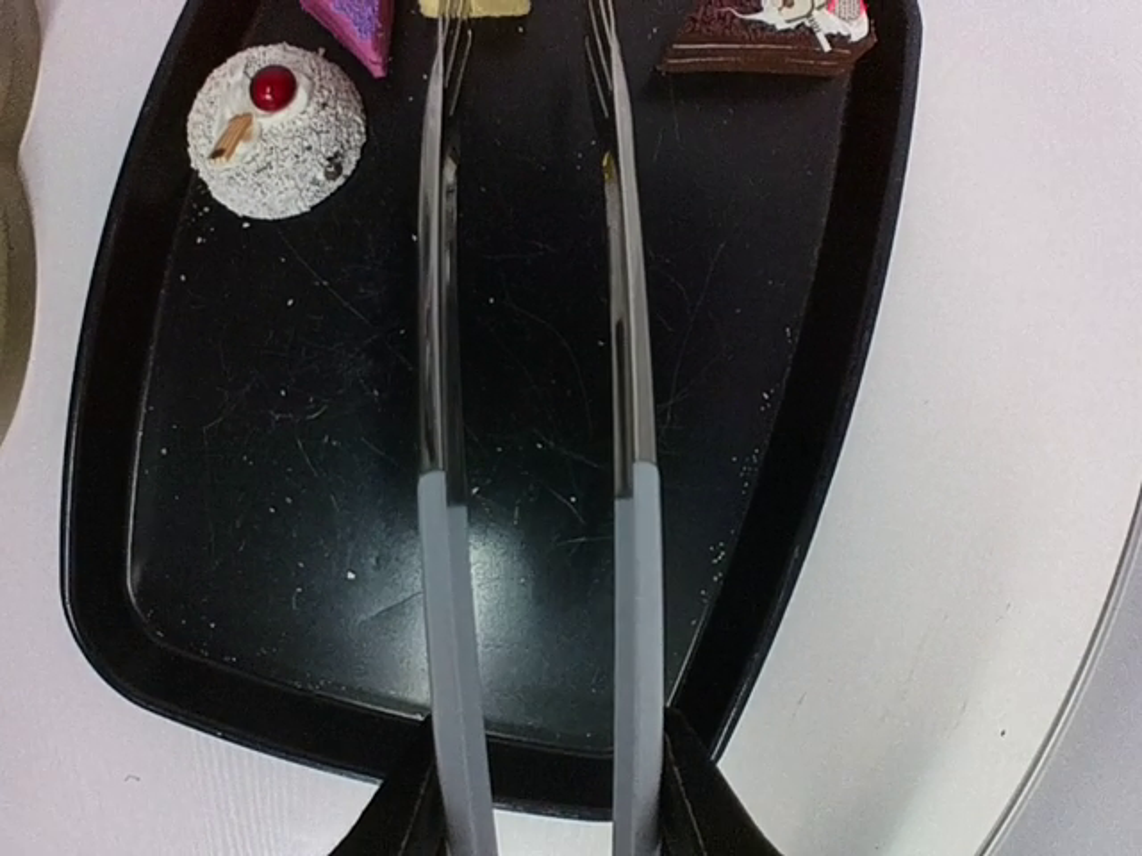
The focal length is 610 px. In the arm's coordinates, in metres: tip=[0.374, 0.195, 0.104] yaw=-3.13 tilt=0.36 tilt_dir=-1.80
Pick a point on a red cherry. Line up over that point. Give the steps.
Red cherry: at (275, 84)
Where the gripper would land: (525, 554)
Gap right in the picture ~ -0.066 m
Gap up in the picture ~ 0.140 m
Picture right, in the arm's axes = (cos(yaw), sin(yaw)) = (cos(-3.13), sin(-3.13)) = (-1.000, -0.012)
Picture up, in the arm's axes = (-sin(yaw), cos(yaw)) = (0.012, -1.000)
Move = gap right * picture right + gap up * picture up = -0.066 * (-1.000, -0.012) + 0.140 * (0.012, -1.000) = (0.068, -0.139) m
Goal = tip + move = (0.374, 0.195) + (0.068, -0.139) = (0.442, 0.056) m
Distance to move = sqrt(0.068**2 + (-0.139)**2) = 0.155 m
Lined up before moving (within 0.02 m)? 0.155 >= 0.02, so no
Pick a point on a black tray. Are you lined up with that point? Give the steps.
Black tray: at (243, 569)
Where the gripper would land: (525, 554)
Gap right in the picture ~ -0.099 m
Gap up in the picture ~ -0.005 m
Picture right, in the arm's axes = (cos(yaw), sin(yaw)) = (cos(-3.13), sin(-3.13)) = (-1.000, -0.012)
Picture up, in the arm's axes = (-sin(yaw), cos(yaw)) = (0.012, -1.000)
Move = gap right * picture right + gap up * picture up = -0.099 * (-1.000, -0.012) + (-0.005) * (0.012, -1.000) = (0.099, 0.006) m
Goal = tip + move = (0.374, 0.195) + (0.099, 0.006) = (0.473, 0.201) m
Distance to move = sqrt(0.099**2 + 0.006**2) = 0.099 m
Lined up (within 0.02 m)? 0.099 >= 0.02, so no
